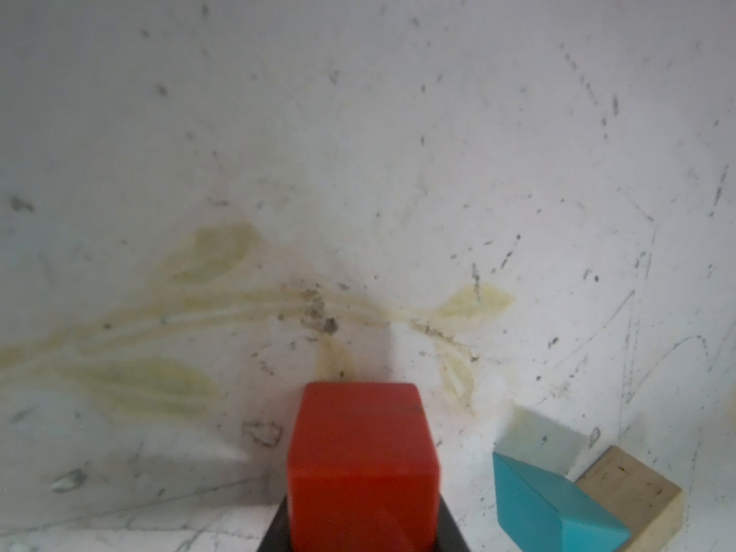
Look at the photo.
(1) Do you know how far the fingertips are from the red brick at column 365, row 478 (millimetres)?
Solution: Approx. 35 millimeters.
